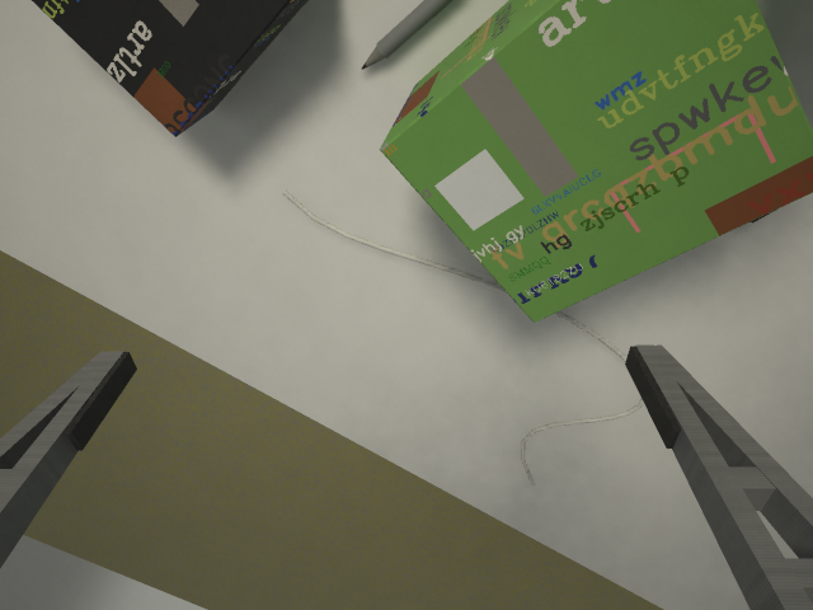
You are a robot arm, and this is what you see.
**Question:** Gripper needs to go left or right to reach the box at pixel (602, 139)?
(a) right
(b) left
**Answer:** a

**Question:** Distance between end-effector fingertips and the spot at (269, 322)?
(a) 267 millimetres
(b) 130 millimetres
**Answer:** a

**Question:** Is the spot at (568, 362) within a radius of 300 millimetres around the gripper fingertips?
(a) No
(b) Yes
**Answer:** b

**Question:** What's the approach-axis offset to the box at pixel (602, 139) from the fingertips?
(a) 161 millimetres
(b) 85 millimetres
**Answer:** b

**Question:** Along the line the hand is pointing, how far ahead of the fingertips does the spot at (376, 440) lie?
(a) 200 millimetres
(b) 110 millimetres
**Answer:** a

